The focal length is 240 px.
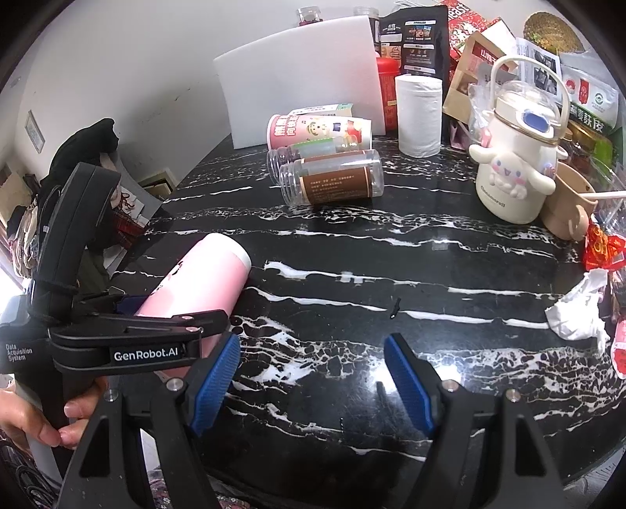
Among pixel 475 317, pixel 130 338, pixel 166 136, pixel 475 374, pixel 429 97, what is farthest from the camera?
pixel 166 136

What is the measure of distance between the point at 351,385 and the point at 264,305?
0.370ft

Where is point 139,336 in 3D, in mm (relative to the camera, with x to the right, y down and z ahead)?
(-85, 33, 94)

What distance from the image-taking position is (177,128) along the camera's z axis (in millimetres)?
710

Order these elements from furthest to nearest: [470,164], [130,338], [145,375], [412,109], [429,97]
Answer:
1. [470,164]
2. [412,109]
3. [429,97]
4. [145,375]
5. [130,338]

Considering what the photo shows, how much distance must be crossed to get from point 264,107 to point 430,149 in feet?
1.15

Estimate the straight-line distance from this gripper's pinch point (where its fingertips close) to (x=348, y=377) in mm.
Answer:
73

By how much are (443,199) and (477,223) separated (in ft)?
0.19

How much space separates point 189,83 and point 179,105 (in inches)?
4.08

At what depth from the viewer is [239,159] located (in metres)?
0.47

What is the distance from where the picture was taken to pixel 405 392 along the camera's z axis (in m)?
0.09

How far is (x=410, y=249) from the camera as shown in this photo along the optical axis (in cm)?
23.5

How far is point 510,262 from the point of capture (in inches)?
7.66

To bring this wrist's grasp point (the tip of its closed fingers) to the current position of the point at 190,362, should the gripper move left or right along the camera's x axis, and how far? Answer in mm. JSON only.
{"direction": "left", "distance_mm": 67}

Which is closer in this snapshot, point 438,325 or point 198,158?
point 438,325

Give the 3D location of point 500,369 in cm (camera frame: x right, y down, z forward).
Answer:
(15.8, 8.3, 14.2)

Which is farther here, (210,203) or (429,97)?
(210,203)

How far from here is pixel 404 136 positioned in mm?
326

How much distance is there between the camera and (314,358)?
0.629ft

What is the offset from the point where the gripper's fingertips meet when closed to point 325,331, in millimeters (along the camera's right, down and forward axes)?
(11, 16, 75)

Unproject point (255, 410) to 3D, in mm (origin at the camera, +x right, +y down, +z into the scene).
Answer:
(-47, 116, 172)

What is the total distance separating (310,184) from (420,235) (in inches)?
5.42

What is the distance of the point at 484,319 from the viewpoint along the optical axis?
0.17m

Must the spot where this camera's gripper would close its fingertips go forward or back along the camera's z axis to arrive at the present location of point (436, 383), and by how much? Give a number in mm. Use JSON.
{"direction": "back", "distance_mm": 54}

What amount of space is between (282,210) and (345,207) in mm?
86

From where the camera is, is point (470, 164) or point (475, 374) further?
point (470, 164)

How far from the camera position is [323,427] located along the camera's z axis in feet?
0.51
